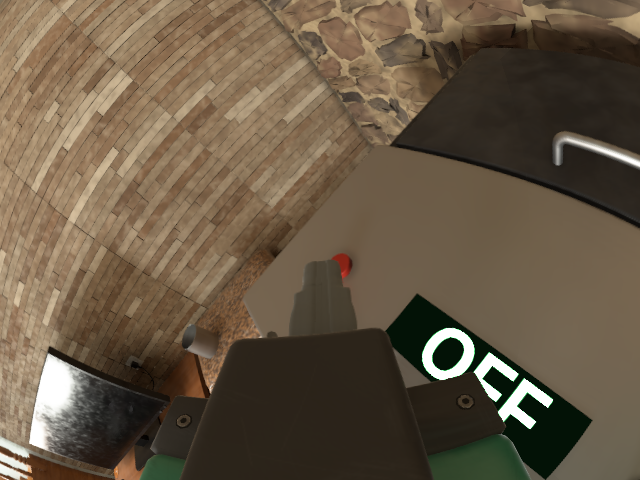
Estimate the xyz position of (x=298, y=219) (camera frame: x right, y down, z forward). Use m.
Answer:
(-0.103, -0.098, 1.278)

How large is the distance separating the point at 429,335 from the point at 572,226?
0.422ft

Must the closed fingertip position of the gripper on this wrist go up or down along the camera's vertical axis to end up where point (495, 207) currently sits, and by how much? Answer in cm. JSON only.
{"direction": "up", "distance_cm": 4.6}

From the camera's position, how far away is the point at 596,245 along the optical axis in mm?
108

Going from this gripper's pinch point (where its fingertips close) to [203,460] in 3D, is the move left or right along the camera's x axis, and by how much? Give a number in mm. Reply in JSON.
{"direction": "left", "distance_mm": 17}

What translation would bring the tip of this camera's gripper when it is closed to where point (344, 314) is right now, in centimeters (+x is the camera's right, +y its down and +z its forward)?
(0.8, 1.0, -6.1)

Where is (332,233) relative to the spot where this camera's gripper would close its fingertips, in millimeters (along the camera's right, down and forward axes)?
(11, -27, 102)

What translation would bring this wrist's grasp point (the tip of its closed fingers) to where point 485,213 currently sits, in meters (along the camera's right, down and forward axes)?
(0.125, -0.041, 0.010)

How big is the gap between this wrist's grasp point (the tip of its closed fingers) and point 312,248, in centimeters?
10.8

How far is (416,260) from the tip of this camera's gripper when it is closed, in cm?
7.7

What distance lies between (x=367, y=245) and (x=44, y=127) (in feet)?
3.875

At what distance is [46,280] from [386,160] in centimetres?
137.1

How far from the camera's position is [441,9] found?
16.37 inches

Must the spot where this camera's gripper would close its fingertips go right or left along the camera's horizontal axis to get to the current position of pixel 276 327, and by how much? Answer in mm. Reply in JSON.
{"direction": "left", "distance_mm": 43}

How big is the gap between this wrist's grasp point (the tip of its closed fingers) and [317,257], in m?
0.095

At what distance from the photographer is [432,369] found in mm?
142

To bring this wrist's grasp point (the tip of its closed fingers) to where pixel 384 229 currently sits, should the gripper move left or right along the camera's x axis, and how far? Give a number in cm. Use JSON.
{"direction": "right", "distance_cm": 5.5}

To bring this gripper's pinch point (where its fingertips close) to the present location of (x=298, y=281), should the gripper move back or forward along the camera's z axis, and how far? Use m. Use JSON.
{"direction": "forward", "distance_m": 0.092}

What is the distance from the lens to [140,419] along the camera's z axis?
34.66 inches

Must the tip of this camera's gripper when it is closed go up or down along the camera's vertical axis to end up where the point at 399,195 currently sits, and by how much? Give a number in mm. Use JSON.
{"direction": "up", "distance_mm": 63}
